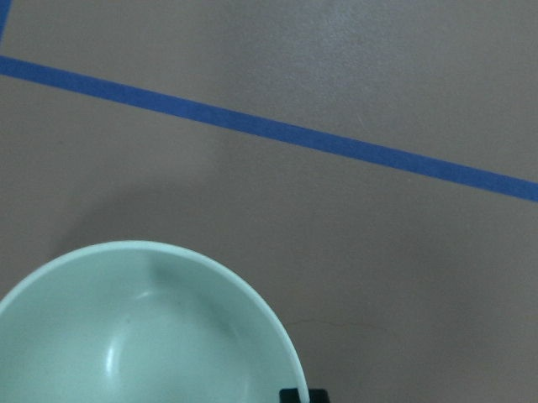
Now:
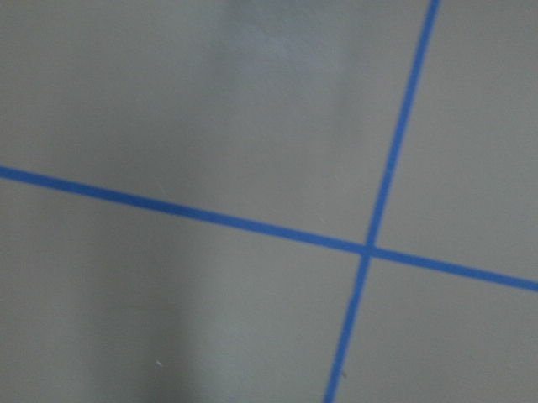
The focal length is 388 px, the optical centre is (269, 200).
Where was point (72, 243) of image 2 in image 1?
[223, 205]
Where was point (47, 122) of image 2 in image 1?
[188, 16]
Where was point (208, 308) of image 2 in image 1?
[440, 322]
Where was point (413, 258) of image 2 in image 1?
out of view
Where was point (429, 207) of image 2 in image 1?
out of view
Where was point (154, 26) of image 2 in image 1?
out of view
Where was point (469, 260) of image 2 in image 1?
out of view
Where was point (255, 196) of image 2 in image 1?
[513, 135]
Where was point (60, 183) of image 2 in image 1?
[205, 110]
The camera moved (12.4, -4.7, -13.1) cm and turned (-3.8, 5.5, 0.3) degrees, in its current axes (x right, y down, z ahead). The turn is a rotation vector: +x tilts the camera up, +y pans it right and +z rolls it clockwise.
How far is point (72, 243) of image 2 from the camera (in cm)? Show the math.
Match in image 1: (223, 205)
Lens distortion: small
With the camera's turn undone = (223, 205) rotated by (3.8, -5.5, -0.3) degrees = (185, 179)
Shift in x = 185 - 72 = 113 px
Pixels from centre = 185 - 269 = -84 px
Depth = (focal length × move right - pixels from centre × move ahead) / shift = (388 × 12.4 - (-84) × (-13.1)) / 113 = (4811.2 - 1100.4) / 113 = 3710.8 / 113 = 32.8 cm
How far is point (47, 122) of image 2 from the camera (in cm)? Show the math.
Match in image 1: (188, 16)
Lens distortion: small
With the camera's turn undone = (188, 16) rotated by (3.8, -5.5, -0.3) degrees = (143, -21)
Shift in y = -21 - 122 = -143 px
Pixels from centre = -21 - 200 = -221 px
Depth = (focal length × move down - pixels from centre × move ahead) / shift = (388 × (-4.7) - (-221) × (-13.1)) / (-143) = (-1823.6 - 2895.1) / (-143) = -4718.7 / (-143) = 33.0 cm
